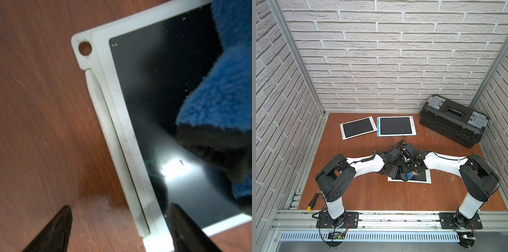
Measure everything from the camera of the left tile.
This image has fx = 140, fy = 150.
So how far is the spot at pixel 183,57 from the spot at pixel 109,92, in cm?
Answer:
around 5.2 centimeters
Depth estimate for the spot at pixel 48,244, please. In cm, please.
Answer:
around 6.3 centimeters
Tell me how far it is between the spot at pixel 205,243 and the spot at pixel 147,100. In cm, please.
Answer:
around 7.7 centimeters
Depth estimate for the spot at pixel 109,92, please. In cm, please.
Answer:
around 9.5 centimeters
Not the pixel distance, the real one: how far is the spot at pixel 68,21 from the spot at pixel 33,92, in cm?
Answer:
around 4.9 centimeters
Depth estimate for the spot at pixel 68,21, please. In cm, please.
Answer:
around 9.0 centimeters
